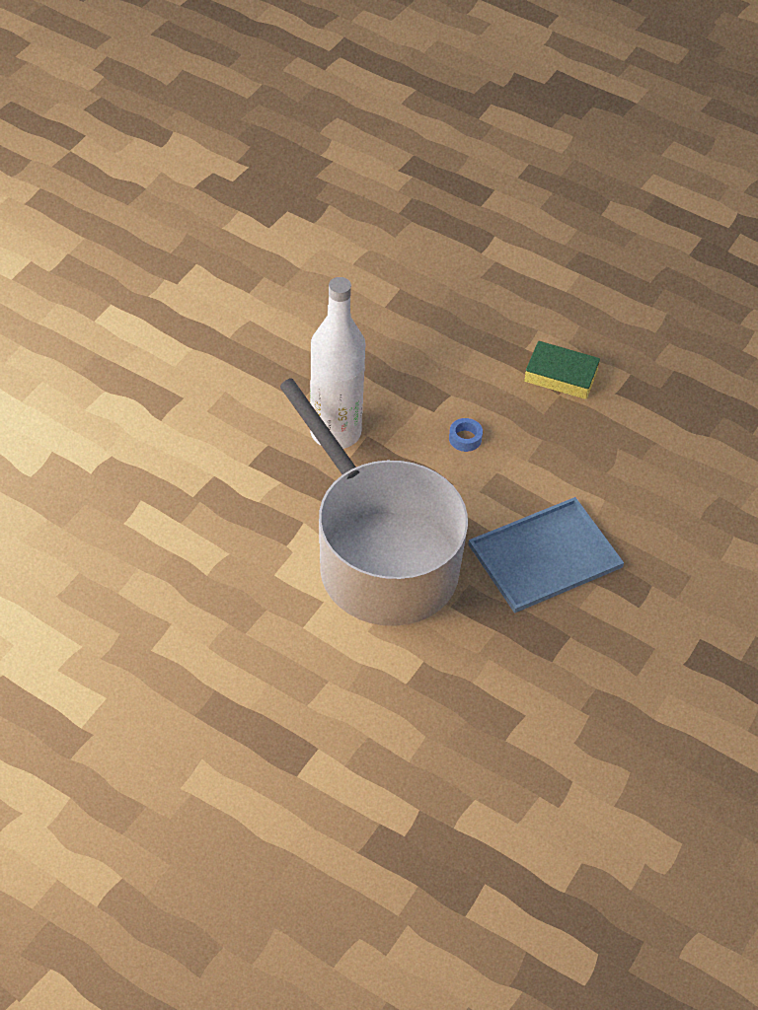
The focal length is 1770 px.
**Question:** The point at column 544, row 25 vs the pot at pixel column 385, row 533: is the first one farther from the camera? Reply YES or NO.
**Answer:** YES

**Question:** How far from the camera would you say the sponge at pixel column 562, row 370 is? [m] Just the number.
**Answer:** 2.66

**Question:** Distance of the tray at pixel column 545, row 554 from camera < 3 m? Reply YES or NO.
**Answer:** YES

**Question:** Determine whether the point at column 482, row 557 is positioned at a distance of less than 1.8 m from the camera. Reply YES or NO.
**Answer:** NO

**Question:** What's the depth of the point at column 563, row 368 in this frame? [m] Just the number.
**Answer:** 2.66

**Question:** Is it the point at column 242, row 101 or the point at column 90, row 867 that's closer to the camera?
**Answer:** point at column 90, row 867

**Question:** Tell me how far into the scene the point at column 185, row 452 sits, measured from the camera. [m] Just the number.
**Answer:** 2.58

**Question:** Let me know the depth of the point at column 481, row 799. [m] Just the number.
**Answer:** 2.25

